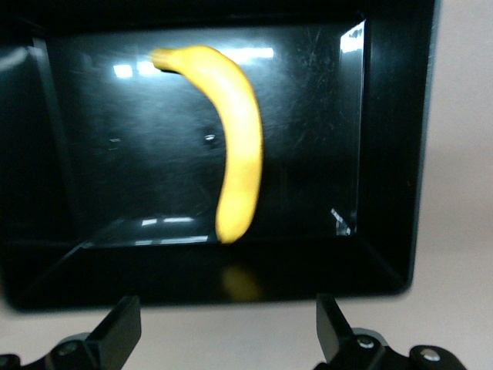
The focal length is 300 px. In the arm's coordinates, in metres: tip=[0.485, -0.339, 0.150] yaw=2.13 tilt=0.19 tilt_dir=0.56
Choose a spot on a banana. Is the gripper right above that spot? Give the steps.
Banana: at (211, 71)
Spot straight below the gripper: (237, 219)
Gap right in the image ~ -0.018 m
Gap up in the image ~ 0.132 m
Image right, in the arm's axes = (cos(yaw), sin(yaw)) = (cos(2.13), sin(2.13)) = (-0.531, 0.848)
Image up, in the arm's axes = (-sin(yaw), cos(yaw)) = (-0.848, -0.531)
Move = gap right * image right + gap up * image up = -0.018 * (-0.531, 0.848) + 0.132 * (-0.848, -0.531) = (-0.102, -0.085) m
Goal = tip + move = (0.485, -0.339) + (-0.102, -0.085) = (0.383, -0.424) m
Length of the move = sqrt((-0.102)**2 + (-0.085)**2) = 0.133 m
Lined up (within 0.02 m)? 0.133 >= 0.02, so no
